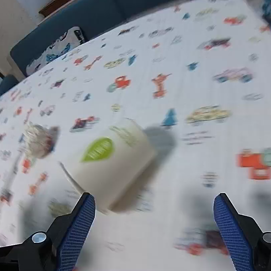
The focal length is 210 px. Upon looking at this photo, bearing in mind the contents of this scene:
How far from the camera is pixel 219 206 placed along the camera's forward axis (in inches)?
4.02

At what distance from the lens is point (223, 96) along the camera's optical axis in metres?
0.228

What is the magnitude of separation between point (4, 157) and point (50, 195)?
25.6 centimetres

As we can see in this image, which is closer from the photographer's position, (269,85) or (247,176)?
(247,176)

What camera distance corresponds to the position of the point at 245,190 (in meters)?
0.161

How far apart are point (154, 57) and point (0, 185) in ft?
1.372

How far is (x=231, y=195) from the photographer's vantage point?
0.542ft

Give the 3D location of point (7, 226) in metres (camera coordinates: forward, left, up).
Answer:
(0.294, 0.238, -0.161)

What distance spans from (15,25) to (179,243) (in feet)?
6.262

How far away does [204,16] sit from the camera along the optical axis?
1.165 feet

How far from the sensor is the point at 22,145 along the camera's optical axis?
0.408 metres

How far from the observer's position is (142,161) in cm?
19.9

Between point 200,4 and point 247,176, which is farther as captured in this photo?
point 200,4

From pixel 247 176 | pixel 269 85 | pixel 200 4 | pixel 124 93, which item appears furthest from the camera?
pixel 200 4

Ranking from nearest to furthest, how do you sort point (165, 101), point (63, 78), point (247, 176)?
1. point (247, 176)
2. point (165, 101)
3. point (63, 78)

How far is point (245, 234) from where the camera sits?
7.1cm

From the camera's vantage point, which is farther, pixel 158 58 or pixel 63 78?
pixel 63 78

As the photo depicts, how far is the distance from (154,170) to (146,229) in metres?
0.064

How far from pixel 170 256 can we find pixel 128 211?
6.7 cm

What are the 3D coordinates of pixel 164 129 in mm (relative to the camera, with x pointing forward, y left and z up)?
(242, -35, 7)

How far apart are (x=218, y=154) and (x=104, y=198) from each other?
11.9 centimetres

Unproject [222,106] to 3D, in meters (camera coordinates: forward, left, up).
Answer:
(0.221, -0.100, 0.034)

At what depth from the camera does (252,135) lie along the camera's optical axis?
18.5 cm
